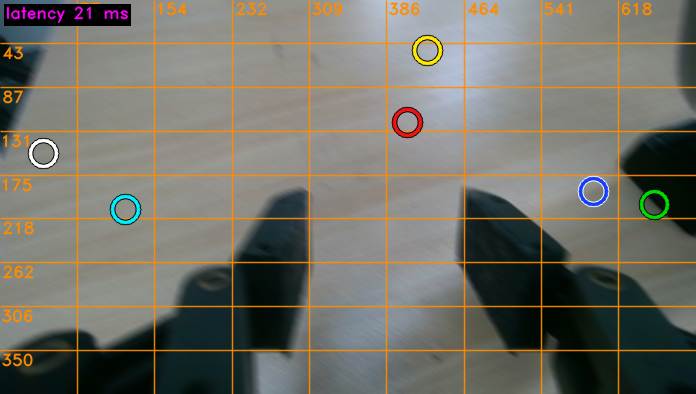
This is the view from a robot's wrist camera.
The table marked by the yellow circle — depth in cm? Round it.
23
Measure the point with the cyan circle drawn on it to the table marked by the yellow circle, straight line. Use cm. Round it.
19
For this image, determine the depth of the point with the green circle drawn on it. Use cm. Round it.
15
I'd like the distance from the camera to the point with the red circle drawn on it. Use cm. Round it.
19
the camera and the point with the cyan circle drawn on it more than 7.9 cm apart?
Yes
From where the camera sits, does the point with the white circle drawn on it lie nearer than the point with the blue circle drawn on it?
No
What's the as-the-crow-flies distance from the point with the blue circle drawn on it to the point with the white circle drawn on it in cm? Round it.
27
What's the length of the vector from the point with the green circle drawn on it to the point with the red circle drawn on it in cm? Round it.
11
